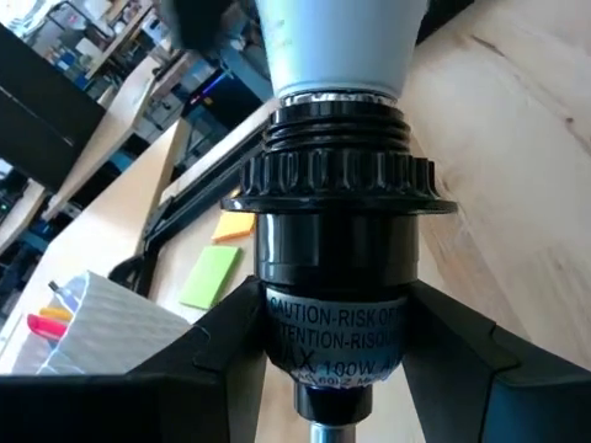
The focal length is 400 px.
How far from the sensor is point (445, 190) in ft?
0.99

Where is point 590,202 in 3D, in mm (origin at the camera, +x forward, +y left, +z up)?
(224, -170, 11)

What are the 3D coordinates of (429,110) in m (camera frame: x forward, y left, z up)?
(0.371, -0.125, 0.104)

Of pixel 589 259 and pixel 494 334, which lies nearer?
pixel 494 334

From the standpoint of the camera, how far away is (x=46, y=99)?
2573 millimetres

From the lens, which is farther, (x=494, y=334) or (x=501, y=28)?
(x=501, y=28)

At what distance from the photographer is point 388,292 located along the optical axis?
0.08m

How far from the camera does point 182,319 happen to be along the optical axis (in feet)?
1.38

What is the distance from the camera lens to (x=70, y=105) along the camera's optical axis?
108.01 inches

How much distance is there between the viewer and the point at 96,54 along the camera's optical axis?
15.668ft

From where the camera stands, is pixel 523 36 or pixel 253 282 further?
pixel 523 36

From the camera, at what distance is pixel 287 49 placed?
90 mm

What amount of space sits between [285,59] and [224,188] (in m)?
0.48

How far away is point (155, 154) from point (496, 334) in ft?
3.76

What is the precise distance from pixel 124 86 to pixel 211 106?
1.11 meters

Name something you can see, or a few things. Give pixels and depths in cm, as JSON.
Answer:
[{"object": "black socket", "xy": [335, 234], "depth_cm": 8.1}]

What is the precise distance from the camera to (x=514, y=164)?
0.898ft

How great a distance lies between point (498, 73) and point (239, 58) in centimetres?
184.8
